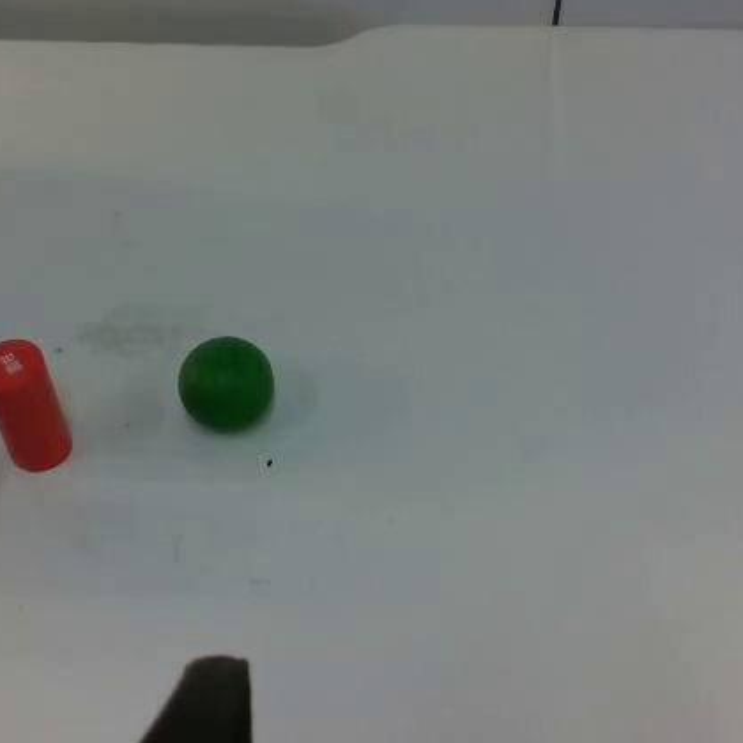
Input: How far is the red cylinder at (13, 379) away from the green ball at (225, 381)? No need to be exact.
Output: 9 cm.
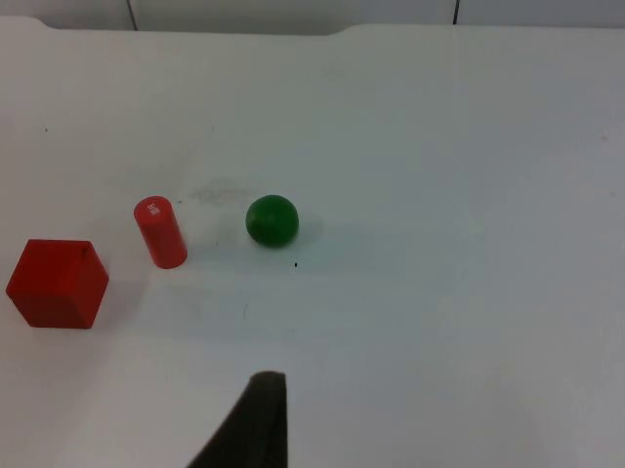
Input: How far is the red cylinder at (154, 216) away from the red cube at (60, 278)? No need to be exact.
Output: 8 cm.
